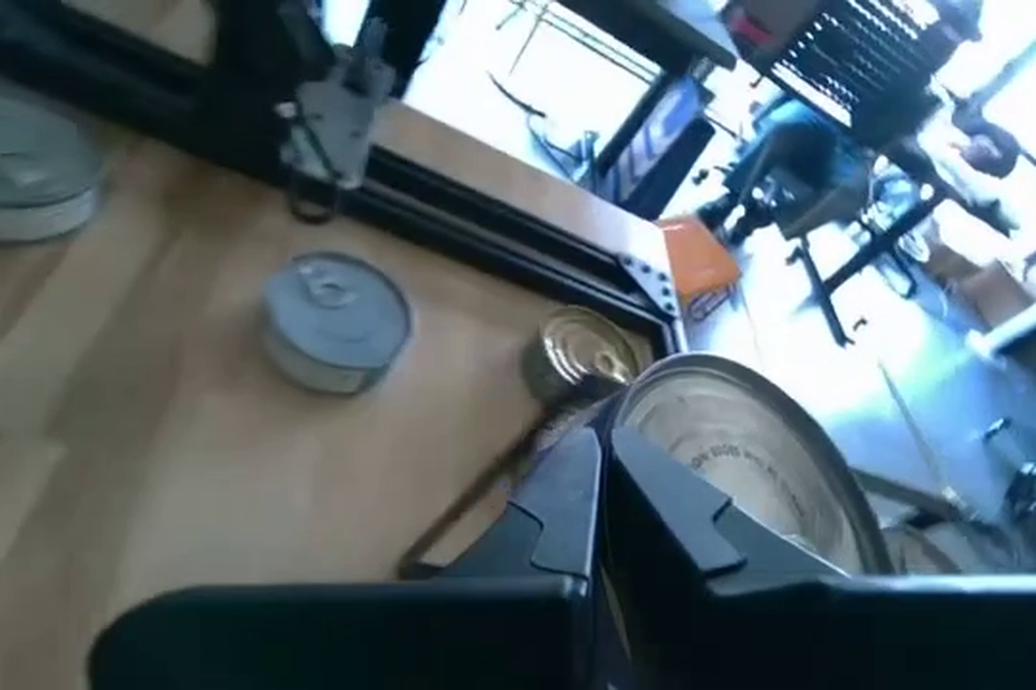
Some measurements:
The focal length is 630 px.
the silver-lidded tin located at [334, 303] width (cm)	8.2
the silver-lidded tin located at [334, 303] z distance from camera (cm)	36.1
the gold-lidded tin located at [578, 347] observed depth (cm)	46.8
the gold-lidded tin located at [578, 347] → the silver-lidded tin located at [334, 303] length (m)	0.183
